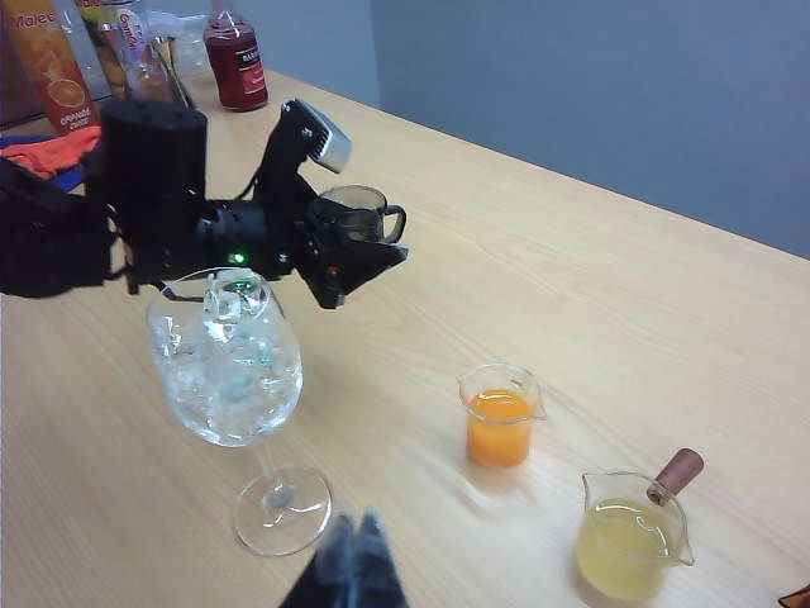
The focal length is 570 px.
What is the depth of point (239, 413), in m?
0.313
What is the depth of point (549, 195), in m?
0.774
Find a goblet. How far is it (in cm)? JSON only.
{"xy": [234, 367], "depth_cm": 30.8}
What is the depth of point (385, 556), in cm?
40.1
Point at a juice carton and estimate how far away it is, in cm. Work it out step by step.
Position in the image: (49, 63)
Endpoints: (25, 71), (72, 51)
Size in pixels = √((72 − 25)² + (71 − 51)²) = 51 px
Actual size ≈ 7.7 cm
Distance from the camera = focal length × actual size ÷ size in pixels = 570 × 7.7 ÷ 51 = 86.1 cm
